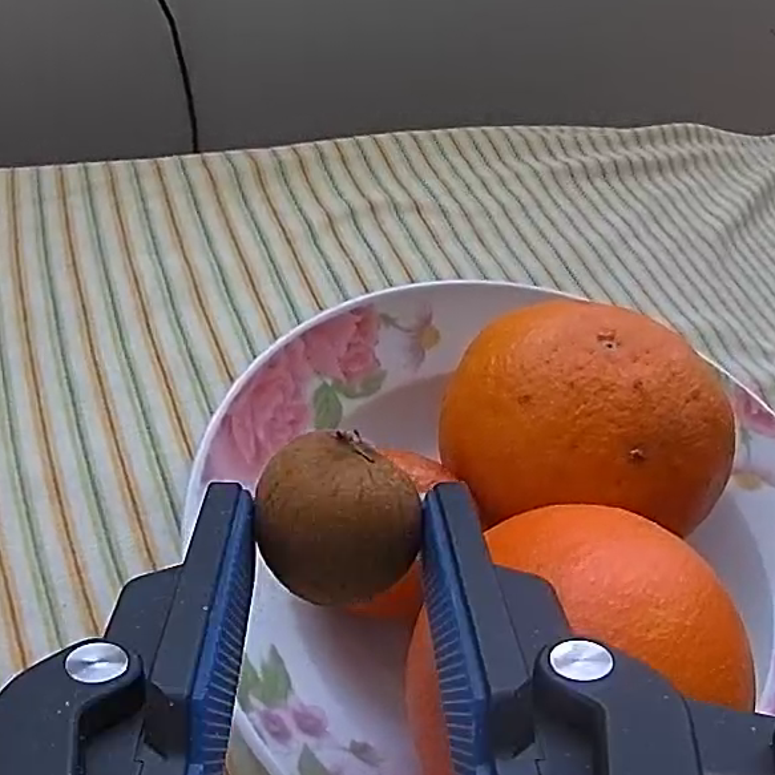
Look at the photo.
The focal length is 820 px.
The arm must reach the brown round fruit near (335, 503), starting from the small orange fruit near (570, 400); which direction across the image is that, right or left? left
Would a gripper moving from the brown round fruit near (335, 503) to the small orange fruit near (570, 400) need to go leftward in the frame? no
